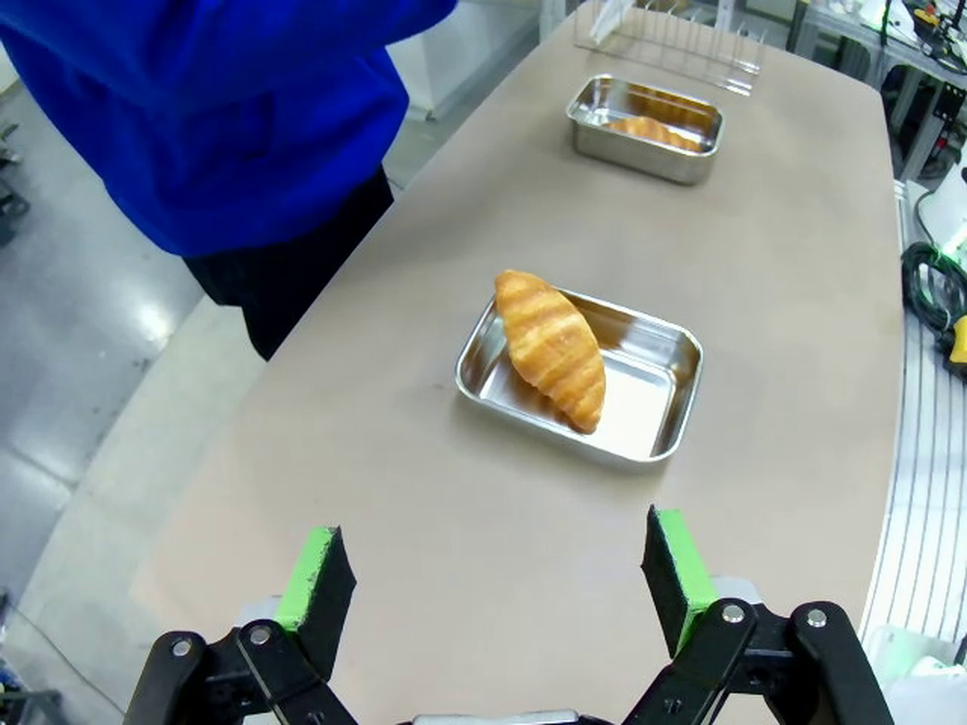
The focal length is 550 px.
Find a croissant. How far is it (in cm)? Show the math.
Position in the image: (555, 355)
Edges: (496, 289), (603, 397)
Span in the image = √((603 - 496)² + (397 - 289)²) = 152 px
True span ≈ 12.6 cm
Depth = focal length · true span / span in the image = 550 · 12.6 / 152 = 45.6 cm
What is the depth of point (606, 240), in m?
0.56
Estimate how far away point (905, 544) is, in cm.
49.8
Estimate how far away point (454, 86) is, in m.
2.19
